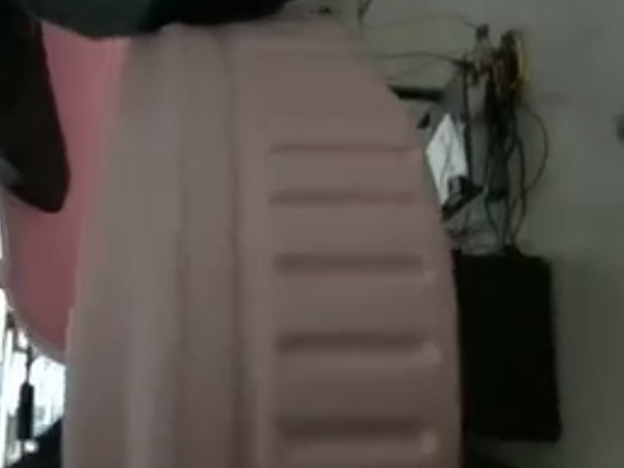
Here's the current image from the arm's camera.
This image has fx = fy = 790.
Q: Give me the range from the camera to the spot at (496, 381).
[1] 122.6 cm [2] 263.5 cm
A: [2]
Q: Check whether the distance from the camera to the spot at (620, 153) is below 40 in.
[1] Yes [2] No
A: [2]
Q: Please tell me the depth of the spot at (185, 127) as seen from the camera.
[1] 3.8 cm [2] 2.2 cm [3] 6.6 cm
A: [3]
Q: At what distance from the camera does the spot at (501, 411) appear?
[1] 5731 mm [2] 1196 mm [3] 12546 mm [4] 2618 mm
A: [4]
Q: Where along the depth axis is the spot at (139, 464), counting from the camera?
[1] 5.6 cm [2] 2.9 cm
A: [1]
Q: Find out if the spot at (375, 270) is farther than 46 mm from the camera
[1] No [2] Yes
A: [2]
